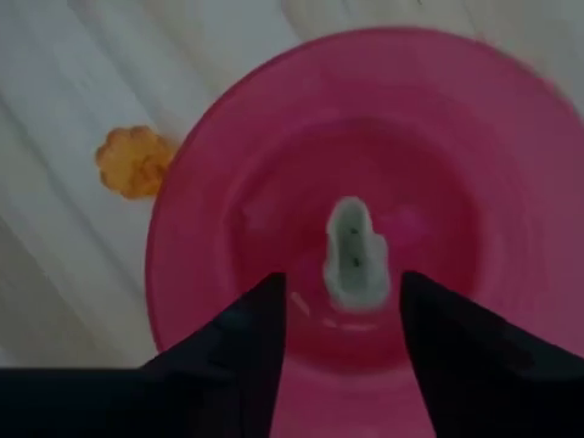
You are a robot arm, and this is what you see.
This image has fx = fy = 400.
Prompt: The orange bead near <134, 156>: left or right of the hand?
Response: Left, judging by the image.

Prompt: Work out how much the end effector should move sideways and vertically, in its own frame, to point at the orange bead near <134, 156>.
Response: You'd move 67 millimeters to the left and 30 millimeters up.

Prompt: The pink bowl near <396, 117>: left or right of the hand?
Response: Right, judging by the image.

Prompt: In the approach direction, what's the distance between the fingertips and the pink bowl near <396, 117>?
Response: Close to 45 millimeters.

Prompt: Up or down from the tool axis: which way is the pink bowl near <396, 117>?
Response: To aim directly at the pink bowl near <396, 117>, the end effector must shift, in its own frame, up.

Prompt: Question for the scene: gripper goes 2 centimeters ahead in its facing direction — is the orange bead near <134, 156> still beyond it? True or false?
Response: true

